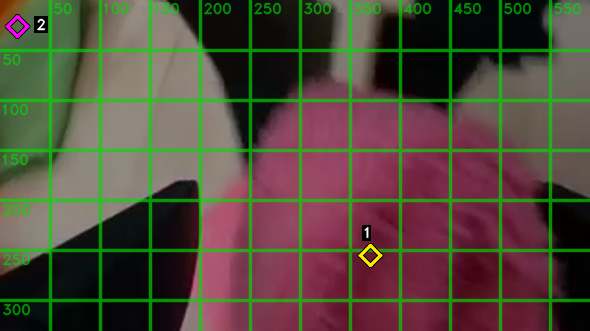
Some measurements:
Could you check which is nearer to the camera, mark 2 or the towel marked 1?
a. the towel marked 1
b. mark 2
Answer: a.
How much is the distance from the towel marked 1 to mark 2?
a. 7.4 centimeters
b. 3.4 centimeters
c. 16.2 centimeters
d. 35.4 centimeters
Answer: d.
